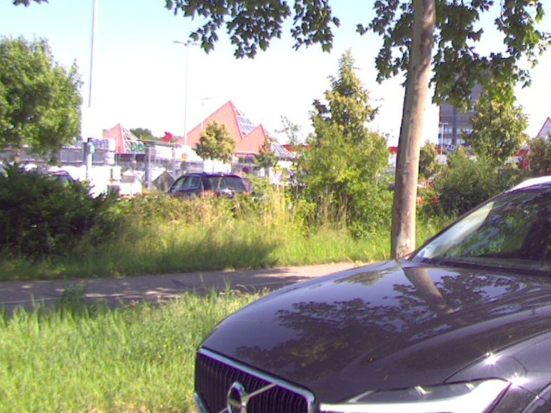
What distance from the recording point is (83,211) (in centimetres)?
1367

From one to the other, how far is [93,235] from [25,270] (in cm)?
188

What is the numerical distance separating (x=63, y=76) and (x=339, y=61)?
1376 cm

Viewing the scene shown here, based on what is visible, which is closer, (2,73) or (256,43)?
(256,43)

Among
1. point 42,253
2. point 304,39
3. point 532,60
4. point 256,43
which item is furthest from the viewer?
point 42,253

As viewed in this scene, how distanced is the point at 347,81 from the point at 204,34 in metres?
16.6

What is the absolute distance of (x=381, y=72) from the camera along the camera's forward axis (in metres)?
11.7

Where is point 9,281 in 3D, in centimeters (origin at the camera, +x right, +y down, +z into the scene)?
(-388, 107, 1153)

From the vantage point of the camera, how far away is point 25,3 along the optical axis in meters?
6.73

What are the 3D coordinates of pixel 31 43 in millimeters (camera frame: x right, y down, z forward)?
(-10304, -6812, 33045)

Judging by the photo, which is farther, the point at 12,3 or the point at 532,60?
the point at 532,60

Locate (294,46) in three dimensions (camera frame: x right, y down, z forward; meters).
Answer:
(0.29, -2.10, 9.74)

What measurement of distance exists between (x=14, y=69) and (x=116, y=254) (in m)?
21.8

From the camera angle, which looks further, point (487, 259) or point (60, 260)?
point (60, 260)

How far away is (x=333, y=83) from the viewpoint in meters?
25.9

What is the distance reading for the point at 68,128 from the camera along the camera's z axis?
3329cm

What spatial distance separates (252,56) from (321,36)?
1599 mm

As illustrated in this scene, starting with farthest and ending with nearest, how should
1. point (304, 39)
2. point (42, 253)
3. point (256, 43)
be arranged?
1. point (42, 253)
2. point (256, 43)
3. point (304, 39)

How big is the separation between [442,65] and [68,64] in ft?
89.4

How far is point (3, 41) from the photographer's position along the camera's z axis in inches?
1313

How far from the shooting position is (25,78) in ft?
106

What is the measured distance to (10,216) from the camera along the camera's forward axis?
12.7 metres

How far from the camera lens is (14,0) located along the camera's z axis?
6370 mm
